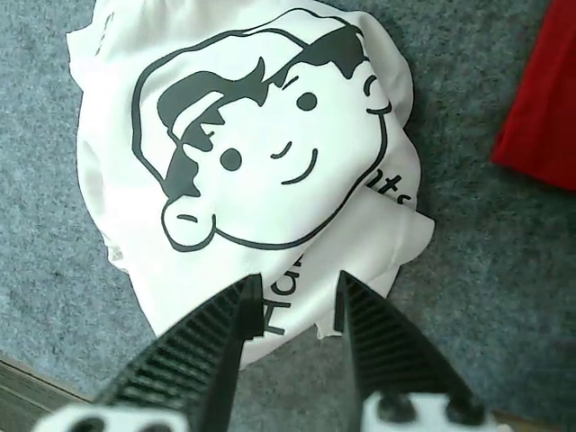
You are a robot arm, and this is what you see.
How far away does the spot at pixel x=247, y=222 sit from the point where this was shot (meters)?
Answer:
~0.18 m
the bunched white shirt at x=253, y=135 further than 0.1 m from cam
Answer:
yes
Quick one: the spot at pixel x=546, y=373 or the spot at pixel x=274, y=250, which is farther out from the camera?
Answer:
the spot at pixel x=546, y=373
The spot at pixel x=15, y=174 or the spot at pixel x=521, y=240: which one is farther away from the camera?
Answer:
the spot at pixel x=15, y=174
